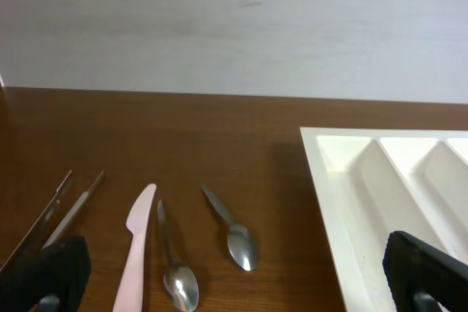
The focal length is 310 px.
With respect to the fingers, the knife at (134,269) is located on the left.
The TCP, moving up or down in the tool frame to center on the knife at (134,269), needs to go 156 mm down.
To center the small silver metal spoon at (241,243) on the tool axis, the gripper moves 2 mm right and 139 mm down.
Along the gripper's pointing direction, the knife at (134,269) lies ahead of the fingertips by 129 mm.
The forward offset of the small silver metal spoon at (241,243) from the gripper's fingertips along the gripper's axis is 143 mm.
